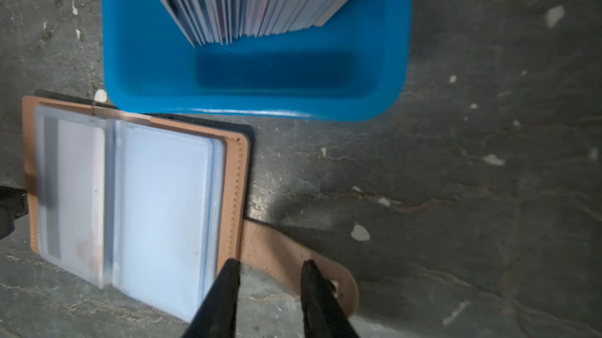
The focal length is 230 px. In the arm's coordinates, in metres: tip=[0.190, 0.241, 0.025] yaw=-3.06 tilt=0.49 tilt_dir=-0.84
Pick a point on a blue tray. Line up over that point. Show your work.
Blue tray: pixel (329, 72)
Going straight down, the gripper lands at: (284, 248)
Offset right in the picture ≈ 0.018 m
Offset up in the picture ≈ 0.078 m
Picture right, in the arm's axes = (cos(yaw), sin(yaw)) = (cos(-3.06), sin(-3.06)) = (-0.997, -0.082)
Picture up, in the arm's axes = (-sin(yaw), cos(yaw)) = (0.082, -0.997)
Move = offset right · picture right + offset up · picture up = 0.018 · (-0.997, -0.082) + 0.078 · (0.082, -0.997) = (-0.012, -0.079) m
Goal = tip + move = (0.190, 0.241) + (-0.012, -0.079) = (0.178, 0.162) m
Distance to move = √((-0.012)² + (-0.079)²) = 0.080 m
Lined up to begin with (within 0.02 m)? 0.080 ≥ 0.02, so no
